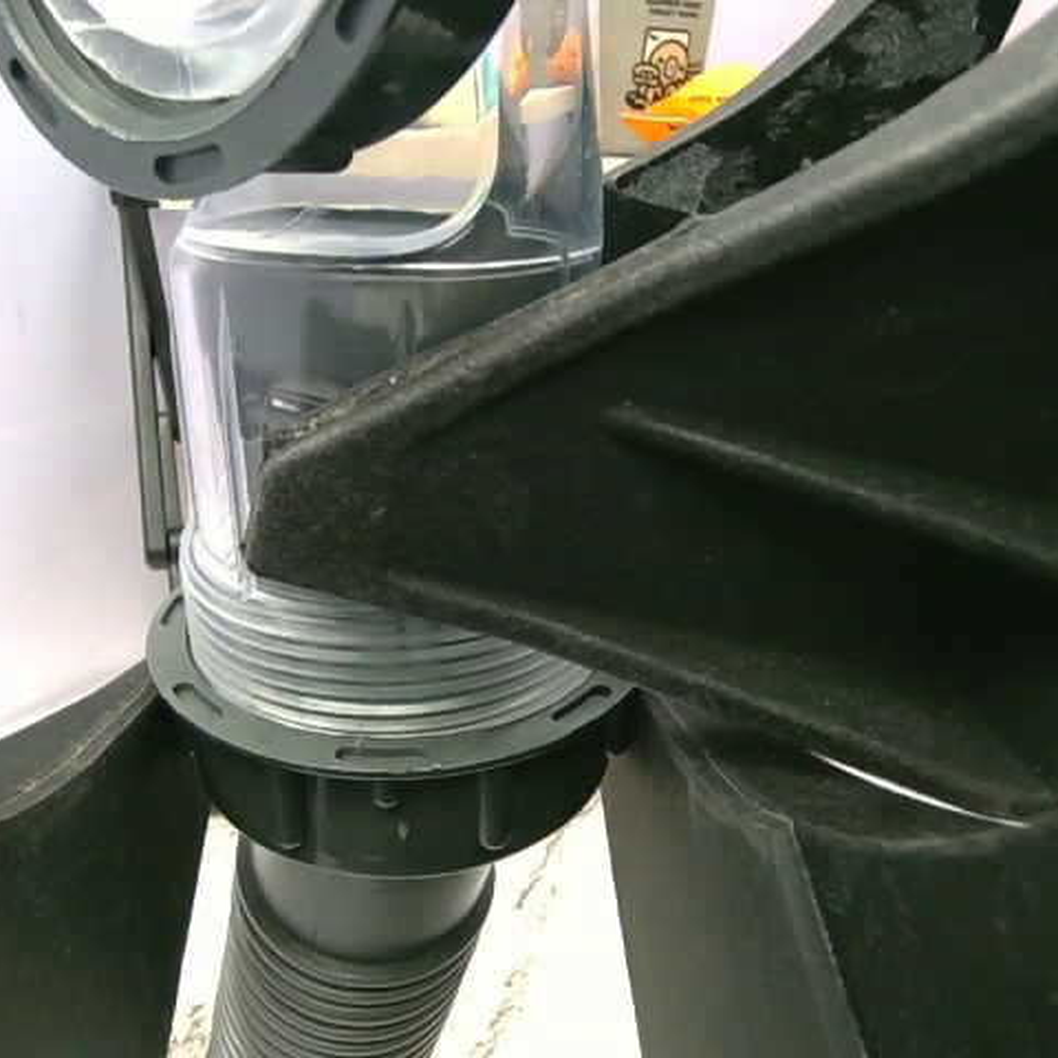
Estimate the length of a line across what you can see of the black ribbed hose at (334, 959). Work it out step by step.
Real size ≈ 3.8 cm
Edge pixels: (226, 947), (461, 975)
Size in the image = √((461 − 226)² + (975 − 947)²) = 237 px
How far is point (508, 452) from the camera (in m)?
0.078
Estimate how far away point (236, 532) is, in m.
0.098
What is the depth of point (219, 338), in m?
0.088
